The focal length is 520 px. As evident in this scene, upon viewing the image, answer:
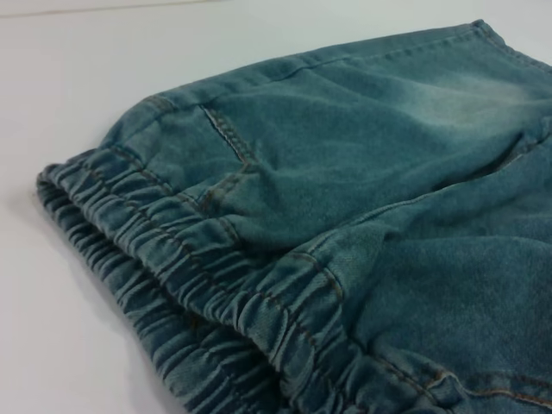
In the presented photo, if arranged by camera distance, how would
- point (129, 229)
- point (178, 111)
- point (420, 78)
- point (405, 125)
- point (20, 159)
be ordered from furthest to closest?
1. point (420, 78)
2. point (405, 125)
3. point (178, 111)
4. point (20, 159)
5. point (129, 229)

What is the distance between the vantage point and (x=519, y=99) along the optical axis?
0.465m

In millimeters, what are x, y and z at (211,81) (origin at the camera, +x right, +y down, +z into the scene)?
(-40, -88, 361)

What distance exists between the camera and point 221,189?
27.5cm

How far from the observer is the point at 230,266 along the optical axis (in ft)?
0.781

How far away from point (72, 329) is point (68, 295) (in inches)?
0.68

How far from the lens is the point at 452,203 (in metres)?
0.308

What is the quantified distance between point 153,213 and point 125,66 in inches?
6.33

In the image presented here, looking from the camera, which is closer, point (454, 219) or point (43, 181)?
point (43, 181)

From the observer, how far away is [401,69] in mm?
455

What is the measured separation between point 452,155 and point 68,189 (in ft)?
0.788

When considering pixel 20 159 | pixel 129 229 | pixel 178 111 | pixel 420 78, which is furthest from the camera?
pixel 420 78

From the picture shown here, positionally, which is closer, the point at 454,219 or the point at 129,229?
the point at 129,229

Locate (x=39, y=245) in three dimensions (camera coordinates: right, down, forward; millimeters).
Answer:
(-108, 17, 248)

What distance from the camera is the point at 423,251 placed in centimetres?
27.7

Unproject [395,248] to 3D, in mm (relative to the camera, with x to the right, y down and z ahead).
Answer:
(65, 21, 276)

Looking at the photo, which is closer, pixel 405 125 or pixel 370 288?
pixel 370 288

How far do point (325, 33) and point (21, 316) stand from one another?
37.5 centimetres

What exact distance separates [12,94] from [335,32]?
29.8 cm

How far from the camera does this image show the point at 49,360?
0.691 feet

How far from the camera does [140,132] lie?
299 millimetres

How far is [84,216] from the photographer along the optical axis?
0.251m

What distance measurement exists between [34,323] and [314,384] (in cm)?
11.8
